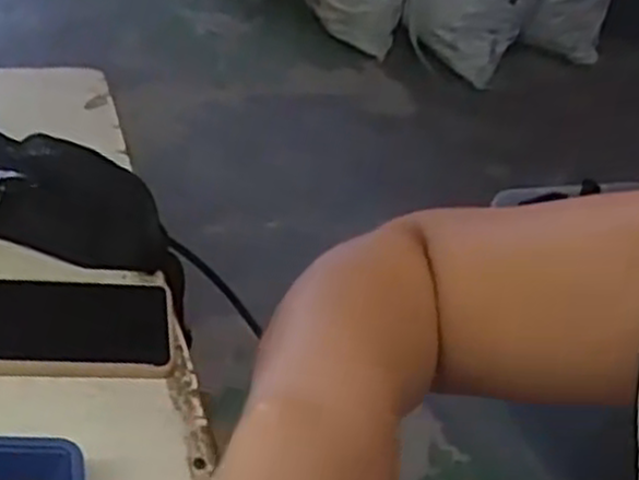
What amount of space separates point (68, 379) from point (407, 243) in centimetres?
23.0

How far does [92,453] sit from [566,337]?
253 mm

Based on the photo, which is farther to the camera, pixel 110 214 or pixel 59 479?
pixel 110 214

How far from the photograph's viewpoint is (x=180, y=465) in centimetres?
45.3

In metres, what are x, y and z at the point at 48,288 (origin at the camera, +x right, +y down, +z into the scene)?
(-0.176, 0.031, 0.520)

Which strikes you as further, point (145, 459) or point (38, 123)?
point (38, 123)

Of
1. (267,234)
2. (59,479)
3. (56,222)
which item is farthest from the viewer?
(267,234)

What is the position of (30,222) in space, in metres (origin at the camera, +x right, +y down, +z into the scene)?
(-0.192, -0.012, 0.533)

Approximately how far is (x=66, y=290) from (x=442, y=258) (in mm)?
272

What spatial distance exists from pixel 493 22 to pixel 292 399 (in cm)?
266.0

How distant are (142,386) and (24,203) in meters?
0.150

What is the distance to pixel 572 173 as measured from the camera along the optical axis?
7.703 feet

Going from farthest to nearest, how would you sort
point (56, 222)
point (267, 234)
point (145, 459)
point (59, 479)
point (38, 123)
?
point (267, 234) > point (38, 123) > point (56, 222) > point (145, 459) > point (59, 479)

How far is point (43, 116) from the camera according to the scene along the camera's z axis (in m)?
0.694

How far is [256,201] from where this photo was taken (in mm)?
1898

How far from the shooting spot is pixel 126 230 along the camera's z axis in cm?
56.7

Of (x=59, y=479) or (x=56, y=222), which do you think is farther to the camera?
(x=56, y=222)

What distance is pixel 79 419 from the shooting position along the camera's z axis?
1.480 feet

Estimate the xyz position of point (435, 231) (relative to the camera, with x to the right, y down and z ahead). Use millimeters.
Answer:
(49, -3, 375)

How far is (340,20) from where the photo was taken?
8.213 ft

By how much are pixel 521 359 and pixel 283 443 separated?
5.94 inches

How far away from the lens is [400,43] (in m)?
2.689

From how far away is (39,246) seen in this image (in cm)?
53.8
